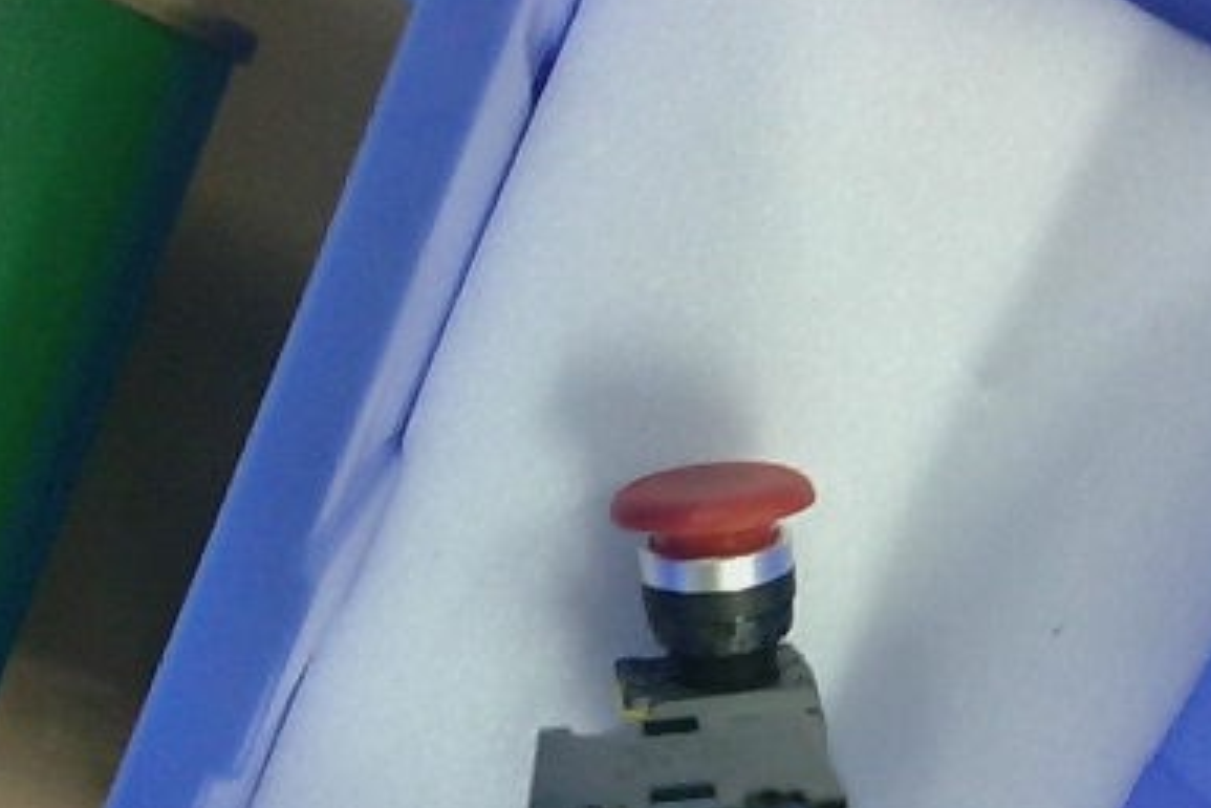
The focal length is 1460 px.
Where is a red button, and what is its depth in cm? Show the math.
Position in the image: (721, 510)
Edges: (611, 510), (800, 510)
Span in pixels = 800 − 611 = 189 px
Real span ≈ 3.5 cm
Depth = focal length × real span / span in pixels = 1460 × 3.5 / 189 = 27.0 cm
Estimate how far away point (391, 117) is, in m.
0.18
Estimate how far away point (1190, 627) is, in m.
0.31
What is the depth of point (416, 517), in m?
0.30
